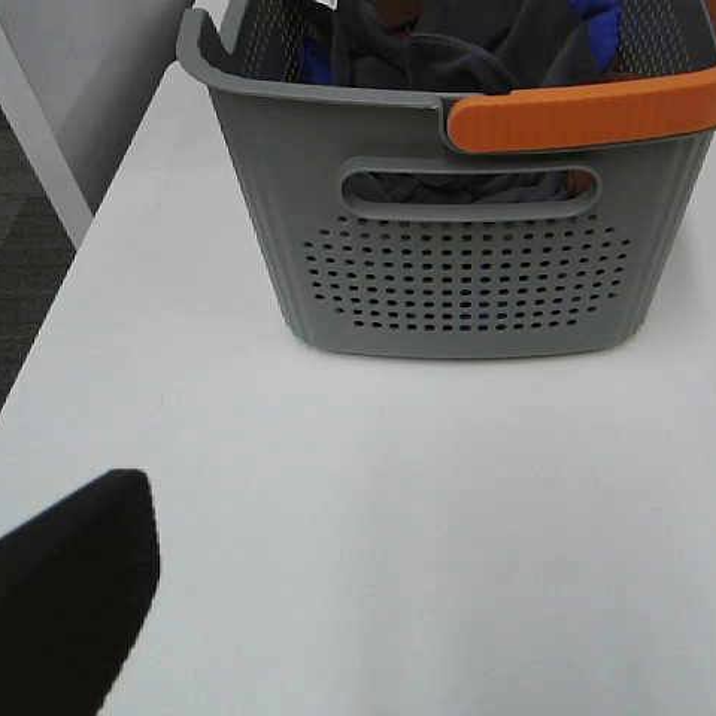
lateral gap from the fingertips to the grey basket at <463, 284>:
Right by 1.4 centimetres
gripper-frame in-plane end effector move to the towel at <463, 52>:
Right by 1.7 centimetres, then up by 6.8 centimetres
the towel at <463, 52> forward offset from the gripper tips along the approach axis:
39.4 centimetres
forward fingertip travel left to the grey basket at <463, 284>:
27.4 centimetres
